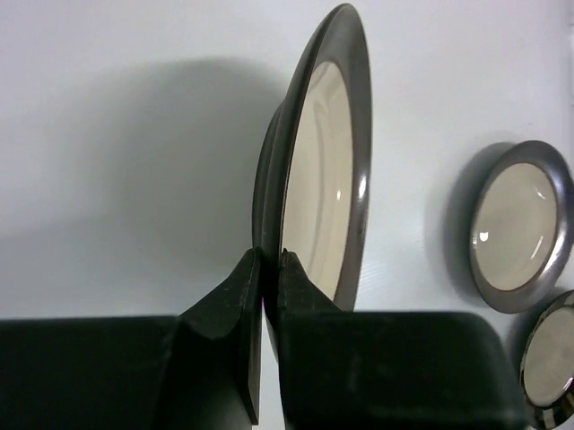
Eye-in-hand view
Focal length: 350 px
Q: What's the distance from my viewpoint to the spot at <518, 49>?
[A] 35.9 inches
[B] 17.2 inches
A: [B] 17.2 inches
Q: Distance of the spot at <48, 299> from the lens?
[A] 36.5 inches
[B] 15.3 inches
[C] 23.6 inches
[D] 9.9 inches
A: [D] 9.9 inches
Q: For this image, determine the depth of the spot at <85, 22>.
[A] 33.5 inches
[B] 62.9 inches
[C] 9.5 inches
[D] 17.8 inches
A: [C] 9.5 inches
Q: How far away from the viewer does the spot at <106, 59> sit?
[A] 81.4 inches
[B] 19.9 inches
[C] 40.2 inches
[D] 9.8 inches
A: [D] 9.8 inches
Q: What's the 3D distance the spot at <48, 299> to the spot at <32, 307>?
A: 0.4 inches
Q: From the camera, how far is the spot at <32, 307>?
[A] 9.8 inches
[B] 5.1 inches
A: [A] 9.8 inches
